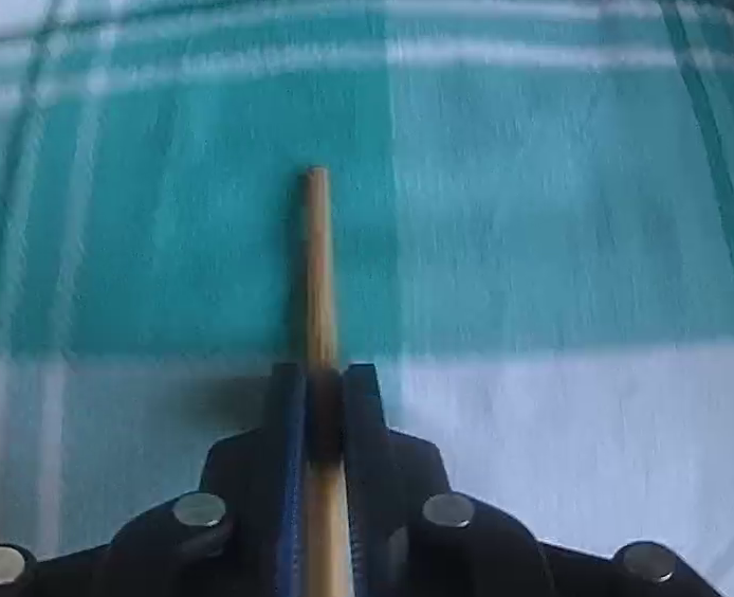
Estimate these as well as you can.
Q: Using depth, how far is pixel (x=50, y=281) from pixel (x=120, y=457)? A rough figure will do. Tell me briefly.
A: About 4 centimeters apart.
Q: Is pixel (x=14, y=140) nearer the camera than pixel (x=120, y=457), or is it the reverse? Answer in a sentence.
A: I'd say pixel (x=120, y=457).
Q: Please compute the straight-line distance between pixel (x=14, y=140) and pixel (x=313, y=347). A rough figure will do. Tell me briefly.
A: Somewhere around 10 centimeters.
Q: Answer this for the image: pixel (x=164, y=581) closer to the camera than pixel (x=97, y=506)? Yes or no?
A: Yes.
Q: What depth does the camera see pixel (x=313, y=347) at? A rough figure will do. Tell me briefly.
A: 13 centimeters.
